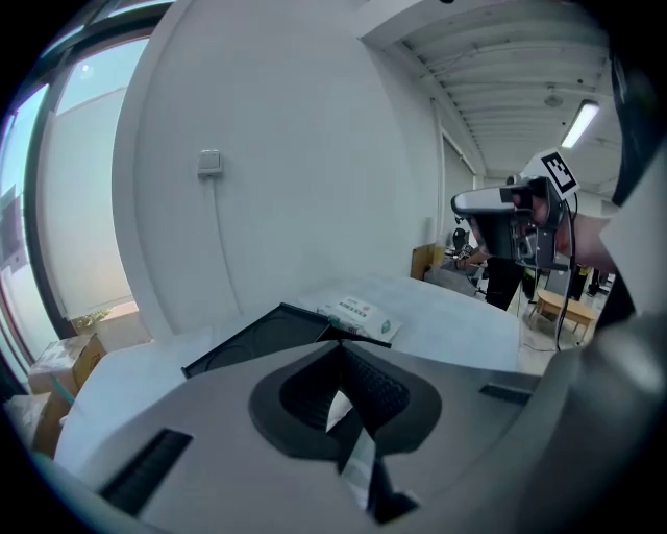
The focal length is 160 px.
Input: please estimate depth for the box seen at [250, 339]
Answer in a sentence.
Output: The box seen at [250, 339] appears at a camera distance of 26.0 centimeters.
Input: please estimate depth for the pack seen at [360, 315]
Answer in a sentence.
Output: The pack seen at [360, 315] appears at a camera distance of 34.1 centimeters.
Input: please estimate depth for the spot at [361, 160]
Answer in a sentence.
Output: The spot at [361, 160] appears at a camera distance of 76.4 centimeters.
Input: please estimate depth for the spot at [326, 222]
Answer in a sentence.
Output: The spot at [326, 222] appears at a camera distance of 73.0 centimeters.
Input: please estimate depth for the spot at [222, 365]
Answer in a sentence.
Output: The spot at [222, 365] appears at a camera distance of 19.6 centimeters.
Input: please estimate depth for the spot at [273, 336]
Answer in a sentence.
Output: The spot at [273, 336] appears at a camera distance of 27.2 centimeters.
